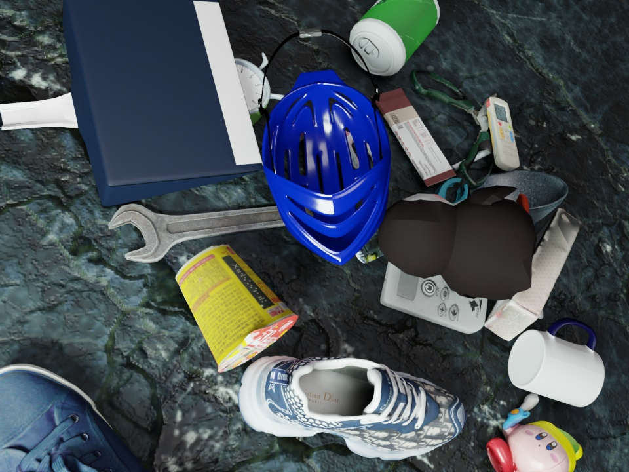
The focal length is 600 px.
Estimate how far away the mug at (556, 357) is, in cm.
79.8
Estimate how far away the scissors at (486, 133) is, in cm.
90.7
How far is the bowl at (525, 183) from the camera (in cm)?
86.8
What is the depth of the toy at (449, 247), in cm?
73.7
